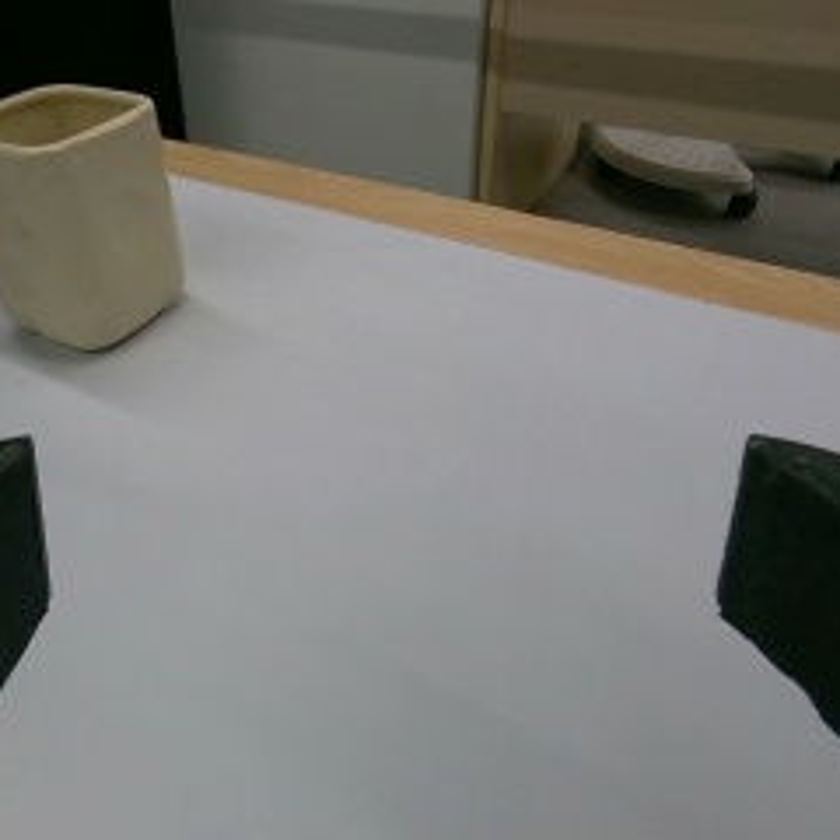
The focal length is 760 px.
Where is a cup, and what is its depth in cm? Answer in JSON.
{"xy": [54, 159], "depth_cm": 31.9}
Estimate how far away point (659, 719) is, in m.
0.222
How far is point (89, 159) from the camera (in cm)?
32.8
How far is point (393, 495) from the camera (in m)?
0.299
